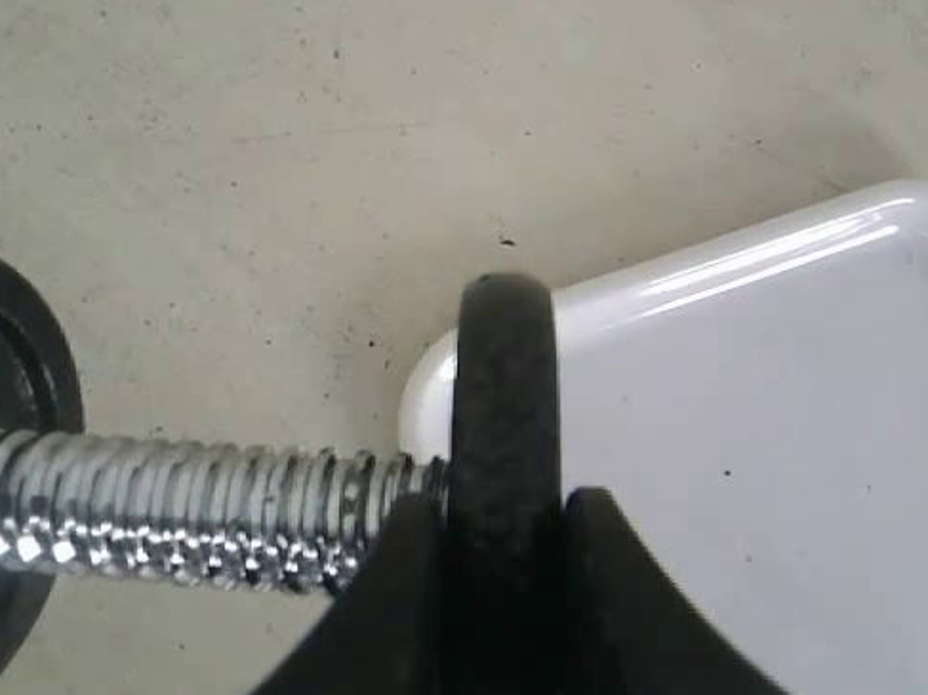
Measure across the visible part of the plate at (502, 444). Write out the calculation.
True size ≈ 1.3 cm
Opposite edges: (443, 538), (560, 540)
Size in the image = √((560 - 443)² + (540 - 538)²) = 117 px
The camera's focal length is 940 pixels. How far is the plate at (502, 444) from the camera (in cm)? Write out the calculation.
Distance from the camera = focal length × true size / size in the image = 940 × 1.3 / 117 = 10.4 cm
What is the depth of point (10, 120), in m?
0.259
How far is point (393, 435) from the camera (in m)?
0.273
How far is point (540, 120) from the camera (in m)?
0.284
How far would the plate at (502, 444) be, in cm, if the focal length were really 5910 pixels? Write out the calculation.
Distance from the camera = focal length × true size / size in the image = 5910 × 1.3 / 117 = 65.7 cm
